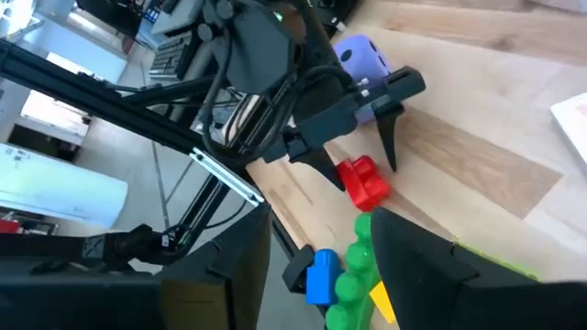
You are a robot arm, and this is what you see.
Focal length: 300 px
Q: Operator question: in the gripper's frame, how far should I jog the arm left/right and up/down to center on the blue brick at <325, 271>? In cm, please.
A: 2 right, 16 down
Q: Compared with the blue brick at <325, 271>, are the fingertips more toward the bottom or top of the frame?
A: top
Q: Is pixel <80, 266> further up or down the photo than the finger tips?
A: down
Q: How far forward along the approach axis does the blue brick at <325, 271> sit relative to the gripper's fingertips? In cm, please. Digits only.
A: 17
